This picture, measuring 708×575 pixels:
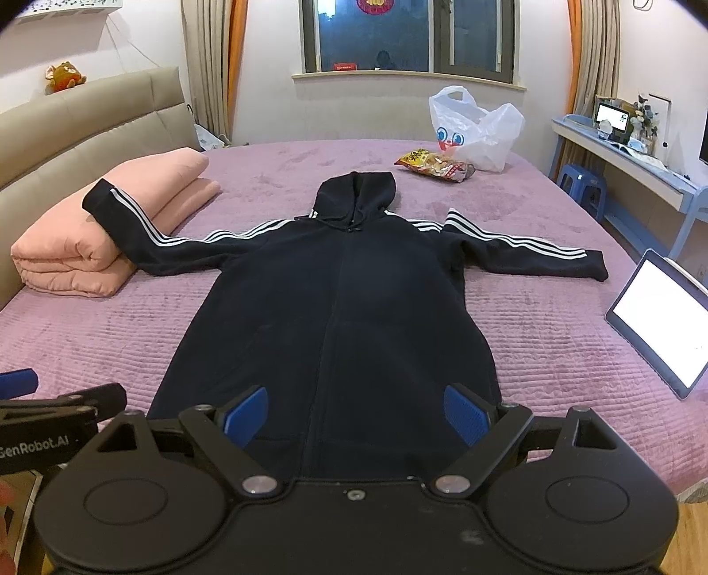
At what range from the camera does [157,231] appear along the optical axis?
0.722 meters

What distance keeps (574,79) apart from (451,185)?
1.914 m

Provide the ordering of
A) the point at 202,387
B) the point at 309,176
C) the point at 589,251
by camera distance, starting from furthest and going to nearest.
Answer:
the point at 309,176, the point at 589,251, the point at 202,387

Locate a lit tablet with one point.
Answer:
(654, 319)

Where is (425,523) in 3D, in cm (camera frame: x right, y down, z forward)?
(1.1, 3.6, 4.6)

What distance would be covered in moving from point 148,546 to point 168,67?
221.6 centimetres

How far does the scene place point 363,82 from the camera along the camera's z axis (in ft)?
6.185

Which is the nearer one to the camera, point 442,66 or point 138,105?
point 138,105

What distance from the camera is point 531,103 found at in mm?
1835

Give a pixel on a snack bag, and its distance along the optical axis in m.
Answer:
(436, 166), 1.049 m

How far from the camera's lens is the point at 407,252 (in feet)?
2.154

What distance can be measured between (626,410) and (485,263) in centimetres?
39.2

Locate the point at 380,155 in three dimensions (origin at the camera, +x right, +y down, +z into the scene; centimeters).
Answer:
(9.1, -65.7, 130.8)

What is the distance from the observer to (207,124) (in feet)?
6.602

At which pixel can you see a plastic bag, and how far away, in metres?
(478,132), 1.219 metres

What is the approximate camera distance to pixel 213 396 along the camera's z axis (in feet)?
1.334

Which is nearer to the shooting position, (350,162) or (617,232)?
(350,162)

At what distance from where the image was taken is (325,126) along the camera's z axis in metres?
2.101

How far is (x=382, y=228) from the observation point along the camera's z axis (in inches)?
29.13

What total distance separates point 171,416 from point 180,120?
1855 mm
